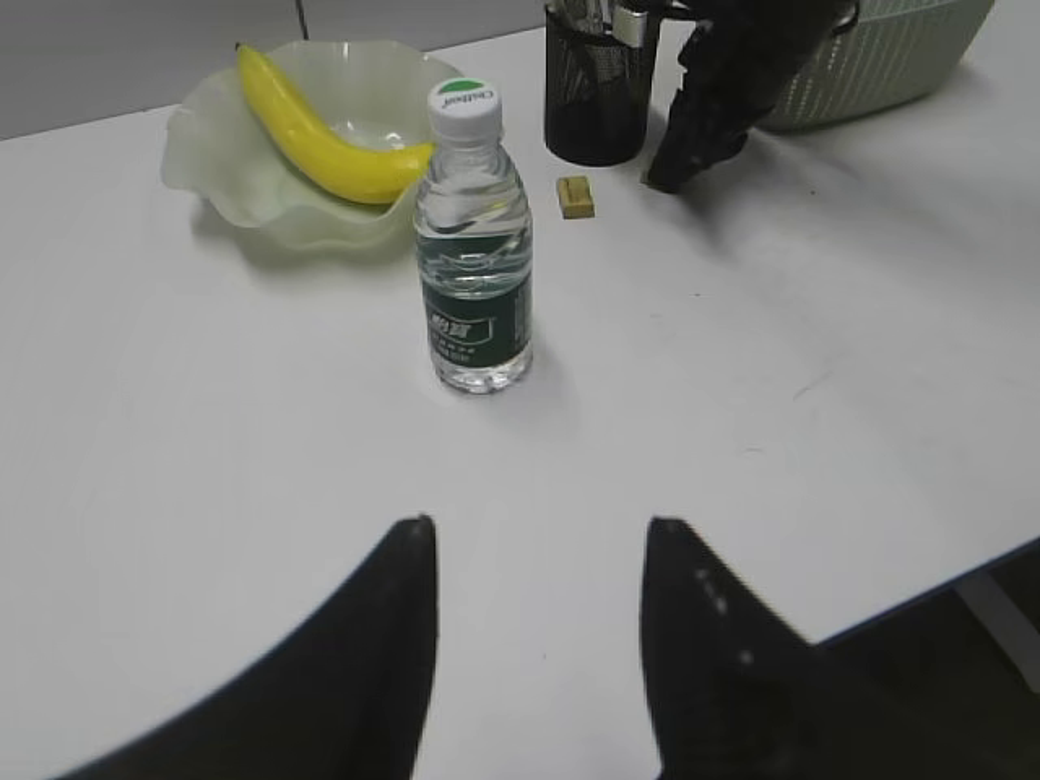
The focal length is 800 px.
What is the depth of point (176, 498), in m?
0.404
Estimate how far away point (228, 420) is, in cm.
43.6
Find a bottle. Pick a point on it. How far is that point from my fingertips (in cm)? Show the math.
Where the fingertips would meet: at (538, 596), depth ~ 12.0 cm
Bottle: at (475, 260), depth ~ 37.4 cm
Ahead = object depth - fingertip depth = 37.4 - 12.0 = 25.4 cm
Right of the fingertips ~ -2.4 cm
Down from the fingertips ~ -8.2 cm
Straight-line distance = sqrt(ahead**2 + right**2 + down**2) = sqrt(25.4**2 + (-2.4)**2 + (-8.2)**2) = 26.8 cm
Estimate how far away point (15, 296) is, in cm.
50.0
